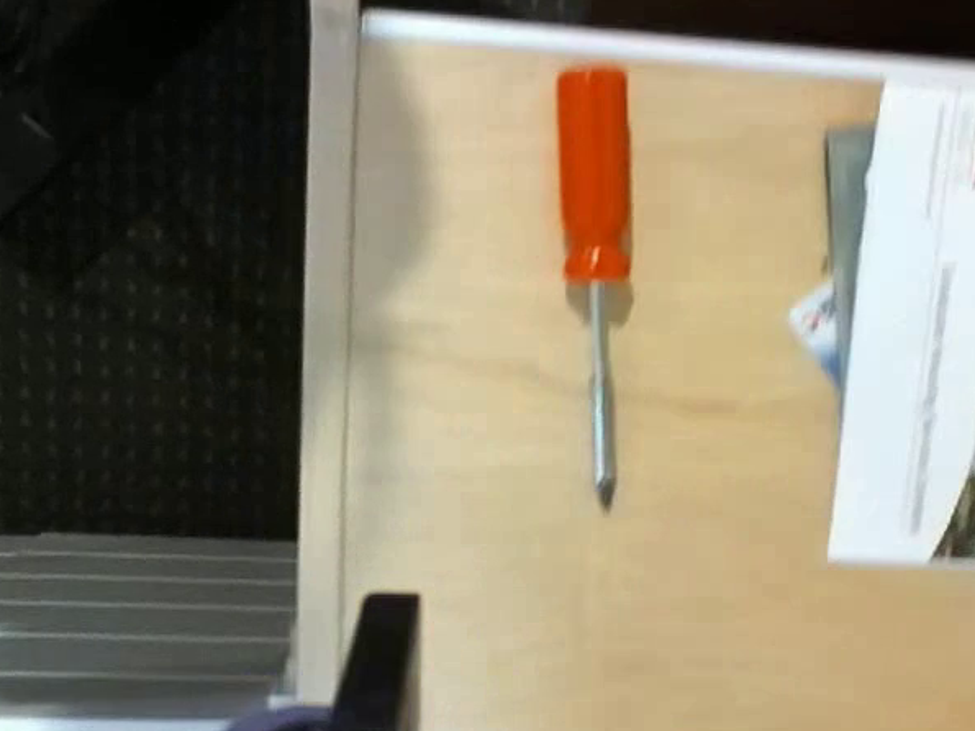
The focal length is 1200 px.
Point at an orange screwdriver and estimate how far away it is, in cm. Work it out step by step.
Location: (594, 84)
Edge pixels: (591, 67), (605, 508)
Apparent size = sqrt((605 - 591)^2 + (508 - 67)^2) = 441 px
Real size: about 19.0 cm
Distance from the camera = focal length * real size / apparent size = 1200 * 19.0 / 441 = 51.7 cm
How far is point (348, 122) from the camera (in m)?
0.501
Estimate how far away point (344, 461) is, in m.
0.531
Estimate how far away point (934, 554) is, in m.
0.577
